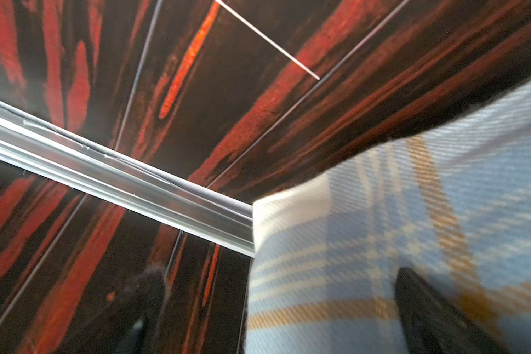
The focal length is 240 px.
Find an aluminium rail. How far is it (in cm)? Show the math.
Pixel: (73, 165)
Endpoints: (78, 189), (97, 144)
Size in the image = √((97 - 78)² + (189 - 144)²) = 49 px
Actual size ≈ 5.0 cm
Depth = focal length · actual size / size in the image = 240 · 5.0 / 49 = 24.5 cm
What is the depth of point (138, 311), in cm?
8.3
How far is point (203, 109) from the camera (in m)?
0.21
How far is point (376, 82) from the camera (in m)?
0.17
